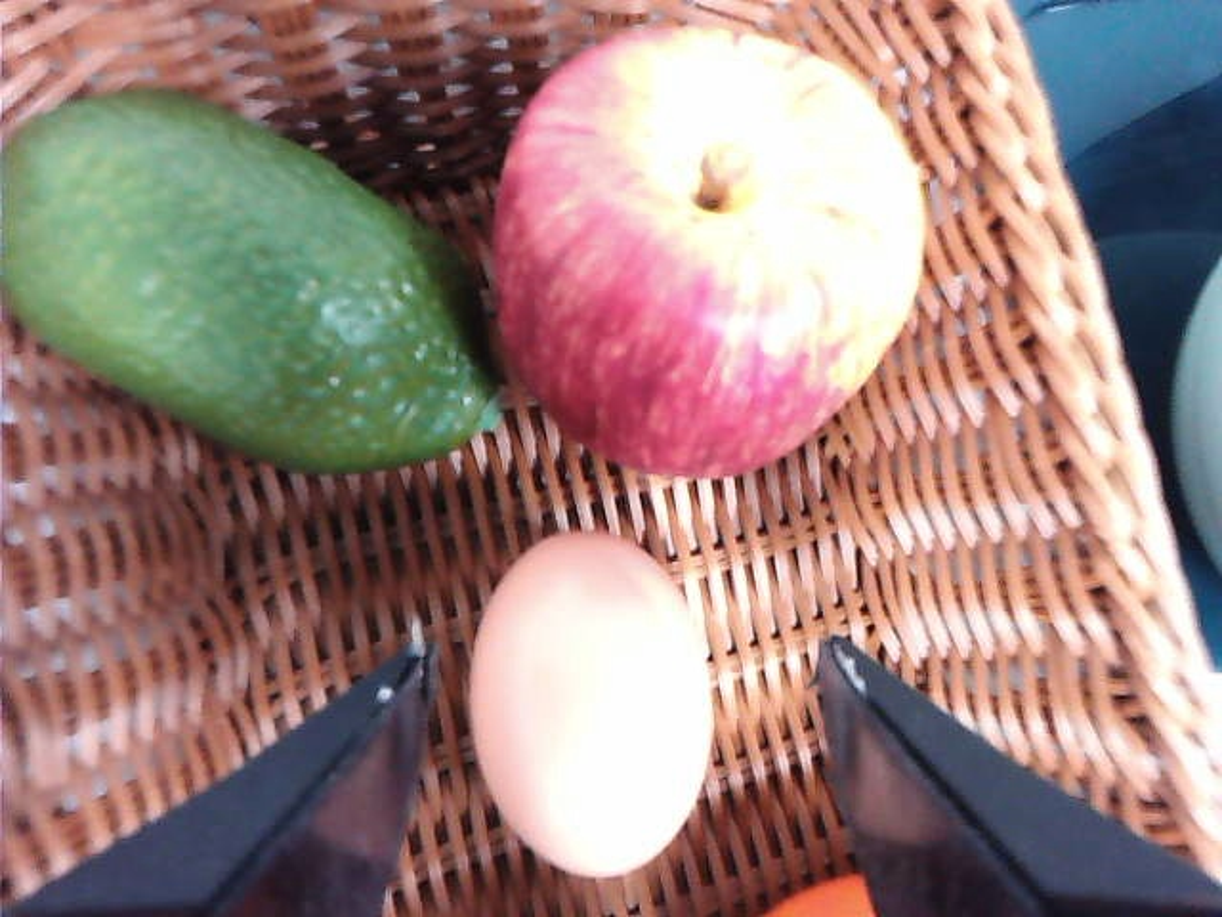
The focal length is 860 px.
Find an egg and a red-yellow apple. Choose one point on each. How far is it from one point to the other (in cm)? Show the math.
Egg: pixel (592, 702), depth ≈ 14.3 cm
Red-yellow apple: pixel (711, 234), depth ≈ 12.1 cm
Gap across the image ≈ 7.4 cm
Depth gap = 14.3 - 12.1 = 2.2 cm
Total distance = √(gap across the image² + depth gap²) = √(7.4² + 2.2²) = 7.7 cm
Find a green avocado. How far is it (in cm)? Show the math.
Position in the image: (193, 256)
Opposite edges: (179, 417), (318, 158)
Size in pixels = √((318 - 179)² + (417 - 158)²) = 294 px
Real size ≈ 4.6 cm
Depth = focal length · real size / size in pixels = 860 · 4.6 / 294 = 13.5 cm
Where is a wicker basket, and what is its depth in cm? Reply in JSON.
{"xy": [969, 524], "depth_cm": 16.8}
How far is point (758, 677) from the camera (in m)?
0.191
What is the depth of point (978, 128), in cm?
15.1
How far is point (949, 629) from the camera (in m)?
0.175
